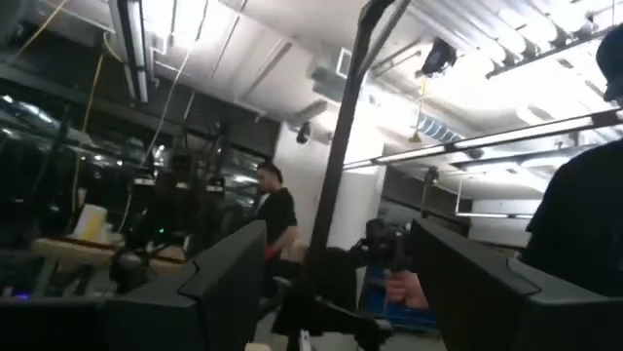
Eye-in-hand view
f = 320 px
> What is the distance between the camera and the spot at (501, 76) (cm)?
Looks like 238.5 centimetres.
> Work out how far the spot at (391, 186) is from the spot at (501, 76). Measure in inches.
~129.3 inches
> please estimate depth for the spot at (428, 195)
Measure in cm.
Its depth is about 571.7 centimetres.
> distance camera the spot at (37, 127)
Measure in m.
Its depth is about 3.740 metres.
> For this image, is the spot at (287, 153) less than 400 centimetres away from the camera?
no
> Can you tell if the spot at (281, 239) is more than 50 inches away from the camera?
yes
